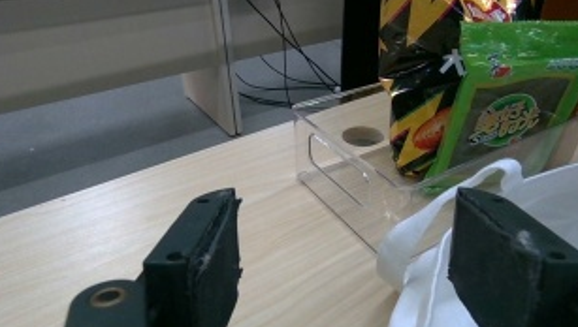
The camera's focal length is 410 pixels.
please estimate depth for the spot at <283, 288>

11.7 in

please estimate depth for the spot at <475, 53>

11.3 in

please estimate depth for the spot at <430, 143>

14.6 in

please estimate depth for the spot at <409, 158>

15.2 in

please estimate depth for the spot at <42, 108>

83.2 in

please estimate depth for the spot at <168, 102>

84.0 in

